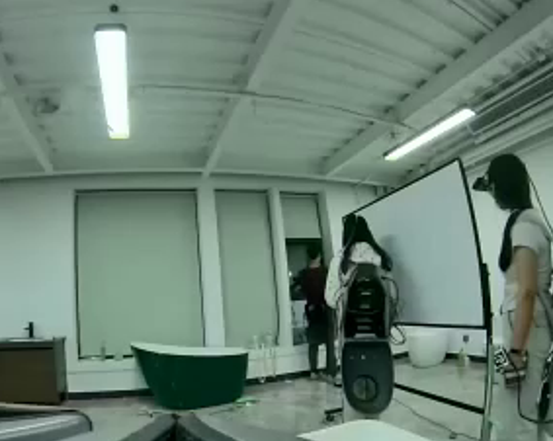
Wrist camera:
Find the distance between the surface at (79, 0) and the camera. (Unit: meters) Answer: The depth is 1.99 meters.
Judging from the image, how far is the surface at (303, 43) from the surface at (233, 383)? (Unit: meters) Answer: Roughly 4.42 meters.
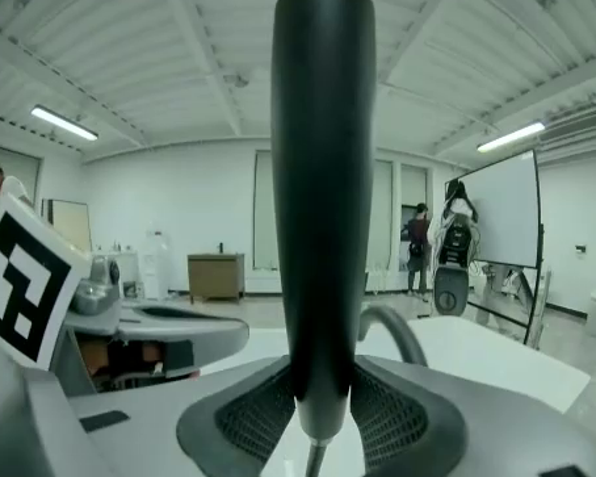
Find the distance between the surface at (441, 118) and the camera. (Unit: meters) Answer: The depth is 3.31 meters.
Judging from the image, how far is the surface at (415, 284) from the surface at (260, 297)? (Unit: meters) Answer: Roughly 3.99 meters.
